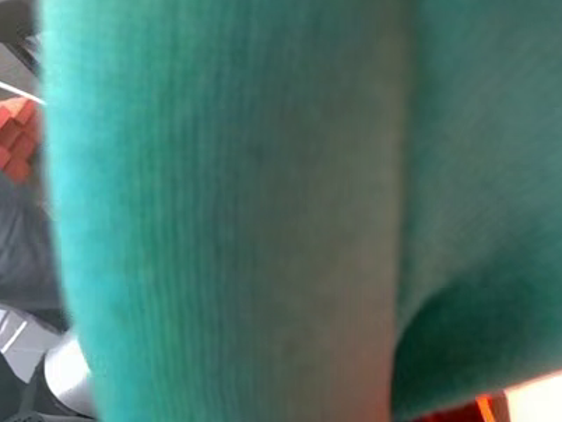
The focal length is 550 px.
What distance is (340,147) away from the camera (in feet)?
0.18

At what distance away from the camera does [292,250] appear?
0.182ft

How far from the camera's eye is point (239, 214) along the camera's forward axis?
5.4cm

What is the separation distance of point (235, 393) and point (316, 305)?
12 mm

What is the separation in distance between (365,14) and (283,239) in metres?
0.03

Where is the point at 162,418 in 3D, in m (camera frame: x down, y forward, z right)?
(0.021, 0.056, -0.012)

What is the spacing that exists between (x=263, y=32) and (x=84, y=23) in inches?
0.74

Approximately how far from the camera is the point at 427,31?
0.196ft

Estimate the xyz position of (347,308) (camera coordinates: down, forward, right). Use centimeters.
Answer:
(1.0, 6.0, 0.7)

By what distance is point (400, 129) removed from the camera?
0.06 meters

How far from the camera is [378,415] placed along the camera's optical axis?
67 millimetres

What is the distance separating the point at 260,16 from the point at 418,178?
24mm

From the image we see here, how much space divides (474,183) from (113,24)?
0.140ft

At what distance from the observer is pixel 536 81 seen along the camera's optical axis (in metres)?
0.06

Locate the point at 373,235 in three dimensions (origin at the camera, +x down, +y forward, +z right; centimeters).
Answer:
(0.2, 5.9, 1.0)

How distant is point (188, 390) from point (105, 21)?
1.51 inches

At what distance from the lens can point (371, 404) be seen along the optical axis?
0.07 m

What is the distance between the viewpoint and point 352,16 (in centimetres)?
5.7
